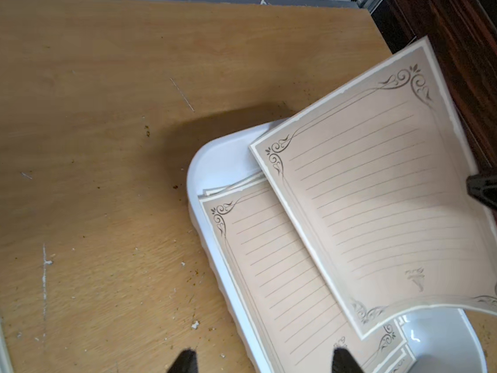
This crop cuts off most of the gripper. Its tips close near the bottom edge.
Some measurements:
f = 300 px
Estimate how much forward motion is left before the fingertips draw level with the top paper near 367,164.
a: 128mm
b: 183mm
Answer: b
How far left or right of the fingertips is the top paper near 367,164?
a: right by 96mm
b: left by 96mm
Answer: a
